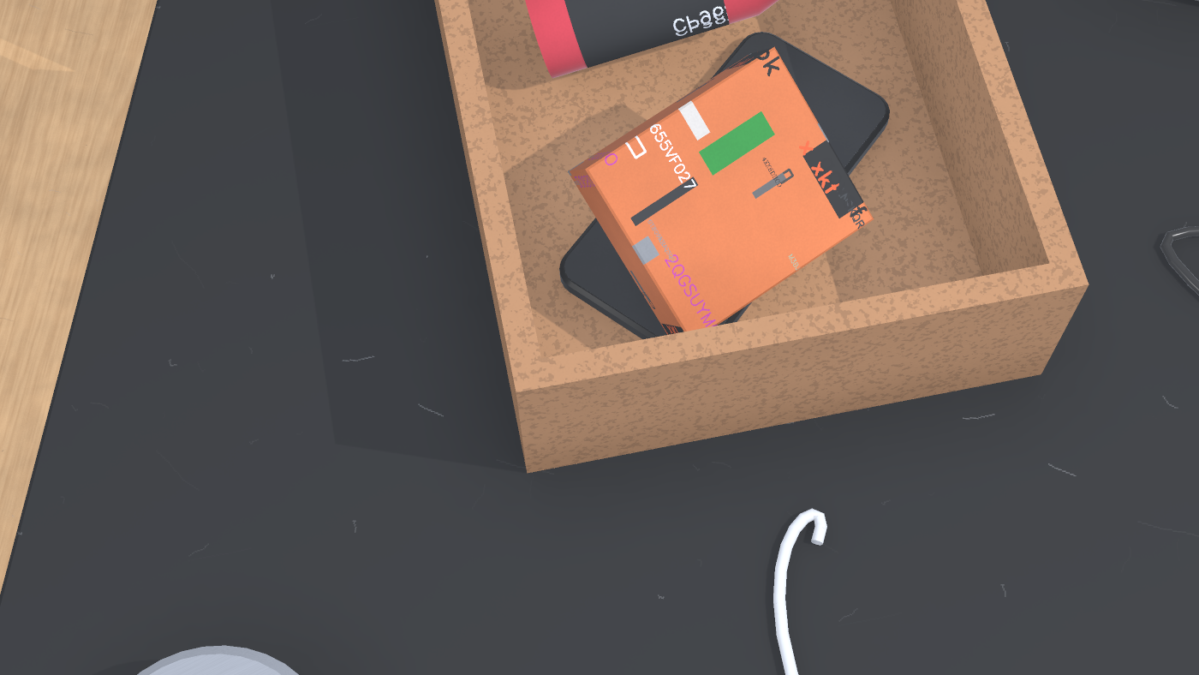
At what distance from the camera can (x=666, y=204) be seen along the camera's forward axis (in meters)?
0.626

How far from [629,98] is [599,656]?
0.769ft

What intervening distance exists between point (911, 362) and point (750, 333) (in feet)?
0.239

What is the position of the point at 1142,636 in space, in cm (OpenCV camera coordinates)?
(19.4, 10.7, 61.8)

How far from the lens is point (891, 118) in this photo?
2.328 ft

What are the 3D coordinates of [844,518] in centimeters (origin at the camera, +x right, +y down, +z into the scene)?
(9.0, 6.7, 63.9)

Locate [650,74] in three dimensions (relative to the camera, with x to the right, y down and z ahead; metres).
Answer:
(0.021, -0.109, 0.720)

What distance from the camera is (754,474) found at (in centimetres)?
64.6

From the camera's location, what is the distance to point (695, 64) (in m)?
0.722

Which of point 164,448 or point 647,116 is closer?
point 164,448

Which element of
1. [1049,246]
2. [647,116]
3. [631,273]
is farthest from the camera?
[647,116]

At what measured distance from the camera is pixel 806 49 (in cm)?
72.5

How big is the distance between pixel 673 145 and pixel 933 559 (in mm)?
178

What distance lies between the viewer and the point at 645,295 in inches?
25.66

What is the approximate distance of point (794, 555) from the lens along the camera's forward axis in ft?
2.076

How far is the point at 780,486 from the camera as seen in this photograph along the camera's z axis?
64.4 cm

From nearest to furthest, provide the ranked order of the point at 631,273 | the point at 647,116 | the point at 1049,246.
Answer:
the point at 1049,246, the point at 631,273, the point at 647,116

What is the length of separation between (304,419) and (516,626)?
11.6cm

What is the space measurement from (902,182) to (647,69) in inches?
4.56

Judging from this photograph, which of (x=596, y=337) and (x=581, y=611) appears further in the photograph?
(x=596, y=337)

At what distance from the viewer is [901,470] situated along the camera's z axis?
64.7 cm

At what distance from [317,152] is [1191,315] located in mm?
354
